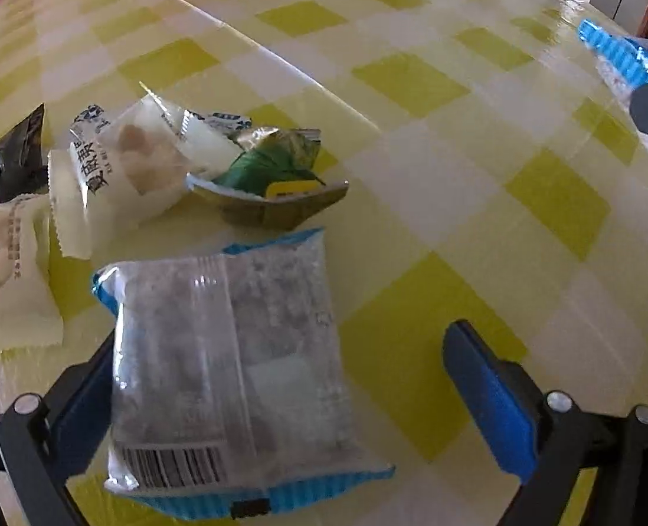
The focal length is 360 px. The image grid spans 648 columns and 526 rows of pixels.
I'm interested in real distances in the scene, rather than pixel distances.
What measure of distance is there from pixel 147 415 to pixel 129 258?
0.242ft

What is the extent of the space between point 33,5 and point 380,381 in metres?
0.628

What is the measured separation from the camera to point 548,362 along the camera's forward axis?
0.116 meters

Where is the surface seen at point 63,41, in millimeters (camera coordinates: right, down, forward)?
(-233, -195, 218)

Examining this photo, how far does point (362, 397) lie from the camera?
10.9cm

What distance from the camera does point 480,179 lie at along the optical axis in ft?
0.514

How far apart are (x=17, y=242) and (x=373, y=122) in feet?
0.562

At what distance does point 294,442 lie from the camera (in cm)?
7.9

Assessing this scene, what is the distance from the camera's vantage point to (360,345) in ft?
0.385

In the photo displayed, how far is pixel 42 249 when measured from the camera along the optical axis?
116mm

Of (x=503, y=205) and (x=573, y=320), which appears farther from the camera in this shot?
(x=503, y=205)

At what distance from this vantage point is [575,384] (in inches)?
4.39

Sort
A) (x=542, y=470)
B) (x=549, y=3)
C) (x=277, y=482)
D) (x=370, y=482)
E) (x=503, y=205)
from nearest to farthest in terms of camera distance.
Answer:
(x=542, y=470) → (x=277, y=482) → (x=370, y=482) → (x=503, y=205) → (x=549, y=3)

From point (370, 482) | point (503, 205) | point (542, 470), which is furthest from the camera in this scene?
point (503, 205)

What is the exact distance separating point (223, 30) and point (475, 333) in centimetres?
24.8

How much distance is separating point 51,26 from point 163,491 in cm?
43.0

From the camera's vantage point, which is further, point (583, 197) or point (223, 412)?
point (583, 197)

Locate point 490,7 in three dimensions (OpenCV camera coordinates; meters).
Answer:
(0.184, -0.260, 0.282)

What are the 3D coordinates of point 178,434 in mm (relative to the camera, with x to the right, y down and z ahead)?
(-32, 40, 72)

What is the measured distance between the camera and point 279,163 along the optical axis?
0.367 feet

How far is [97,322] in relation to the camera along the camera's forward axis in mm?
112

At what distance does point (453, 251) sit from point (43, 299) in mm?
160

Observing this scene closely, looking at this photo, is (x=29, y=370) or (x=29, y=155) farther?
(x=29, y=155)
